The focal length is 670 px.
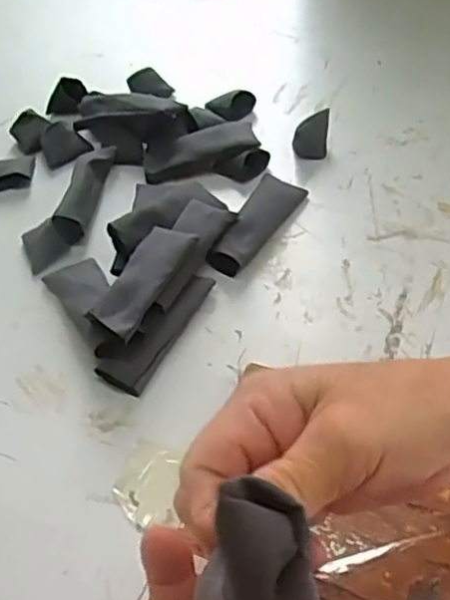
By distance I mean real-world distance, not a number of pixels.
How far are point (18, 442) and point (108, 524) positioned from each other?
0.090 meters

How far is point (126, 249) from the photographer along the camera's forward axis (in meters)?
0.522

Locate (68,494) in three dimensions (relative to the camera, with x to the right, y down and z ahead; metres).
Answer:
(-0.101, 0.125, 0.443)

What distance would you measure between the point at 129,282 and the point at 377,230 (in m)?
0.211

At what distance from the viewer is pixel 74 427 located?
471mm

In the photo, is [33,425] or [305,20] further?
[305,20]

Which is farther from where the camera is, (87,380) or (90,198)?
(90,198)

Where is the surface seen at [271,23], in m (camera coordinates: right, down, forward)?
(0.053, -0.315, 0.742)

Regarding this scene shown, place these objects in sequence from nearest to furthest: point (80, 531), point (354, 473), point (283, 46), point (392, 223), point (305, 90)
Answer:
point (354, 473) → point (80, 531) → point (392, 223) → point (305, 90) → point (283, 46)

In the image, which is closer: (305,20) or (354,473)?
(354,473)

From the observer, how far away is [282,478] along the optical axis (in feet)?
0.728

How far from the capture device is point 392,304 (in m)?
0.506

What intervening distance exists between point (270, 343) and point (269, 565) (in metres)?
0.339

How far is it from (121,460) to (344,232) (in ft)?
0.830

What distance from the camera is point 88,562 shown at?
41.6cm

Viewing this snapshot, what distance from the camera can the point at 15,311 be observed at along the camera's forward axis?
53.3 centimetres

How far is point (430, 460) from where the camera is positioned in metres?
0.231

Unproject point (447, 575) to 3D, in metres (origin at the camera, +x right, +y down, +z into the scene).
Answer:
(0.125, 0.154, 0.381)

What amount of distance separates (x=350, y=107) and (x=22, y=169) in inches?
12.45

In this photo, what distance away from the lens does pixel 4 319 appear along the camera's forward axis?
20.93 inches

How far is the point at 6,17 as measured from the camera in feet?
2.642

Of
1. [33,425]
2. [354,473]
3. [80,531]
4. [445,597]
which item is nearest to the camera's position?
[354,473]

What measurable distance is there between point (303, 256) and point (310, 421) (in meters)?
0.321
